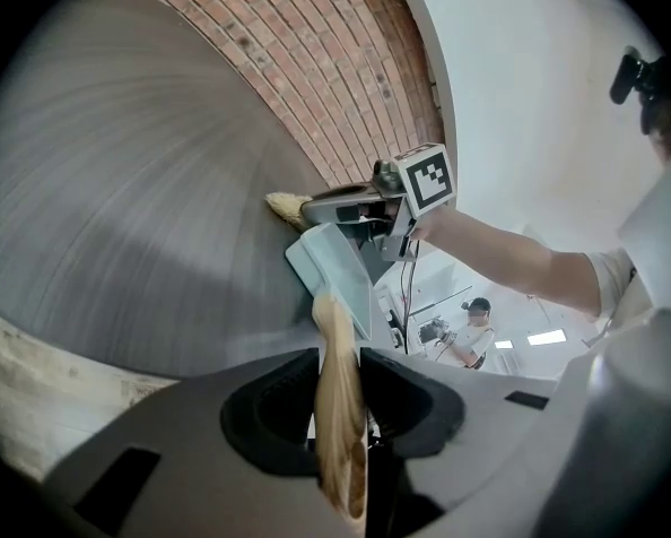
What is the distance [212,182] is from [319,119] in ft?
2.24

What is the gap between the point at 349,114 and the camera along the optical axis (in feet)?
1.83

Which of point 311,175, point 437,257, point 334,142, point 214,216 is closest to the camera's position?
point 214,216

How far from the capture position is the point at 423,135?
0.67m

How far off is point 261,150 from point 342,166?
1.964 ft

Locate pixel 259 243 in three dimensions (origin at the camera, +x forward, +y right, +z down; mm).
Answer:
(156, -74, -25)

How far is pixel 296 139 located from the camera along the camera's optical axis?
60.2 cm

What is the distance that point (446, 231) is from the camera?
0.22 m

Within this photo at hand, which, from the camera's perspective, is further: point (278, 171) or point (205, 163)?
point (278, 171)

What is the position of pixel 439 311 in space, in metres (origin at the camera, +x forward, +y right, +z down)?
(2.307, 1.574, 0.645)

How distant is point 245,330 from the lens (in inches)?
3.99

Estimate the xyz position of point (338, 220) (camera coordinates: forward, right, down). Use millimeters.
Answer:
(210, 4, -61)

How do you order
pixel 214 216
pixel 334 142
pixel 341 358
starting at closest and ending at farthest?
pixel 341 358 → pixel 214 216 → pixel 334 142

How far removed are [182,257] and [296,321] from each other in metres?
0.11

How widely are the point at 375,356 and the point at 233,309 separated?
0.300ft

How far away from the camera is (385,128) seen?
0.63m

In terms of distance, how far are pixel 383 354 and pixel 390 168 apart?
0.22 metres

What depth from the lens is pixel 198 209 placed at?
101mm

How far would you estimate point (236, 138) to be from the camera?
0.19 metres

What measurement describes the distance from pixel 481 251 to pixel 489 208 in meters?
1.33

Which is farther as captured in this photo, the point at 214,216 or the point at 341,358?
the point at 214,216

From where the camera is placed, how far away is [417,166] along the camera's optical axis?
157mm

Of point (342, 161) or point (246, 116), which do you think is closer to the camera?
point (246, 116)
